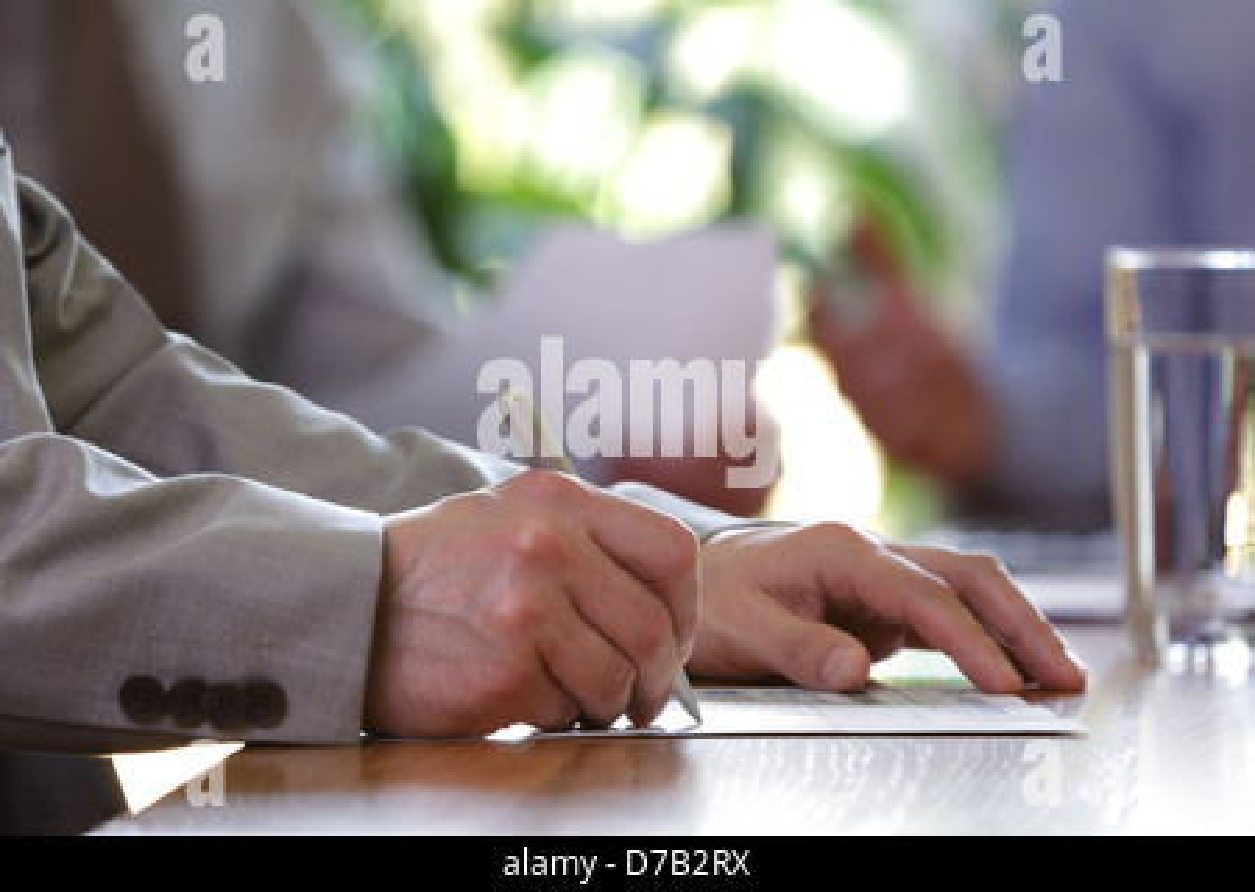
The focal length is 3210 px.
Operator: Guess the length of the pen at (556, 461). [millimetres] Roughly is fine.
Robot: 130 mm
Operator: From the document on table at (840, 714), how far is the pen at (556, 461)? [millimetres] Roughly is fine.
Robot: 130 mm
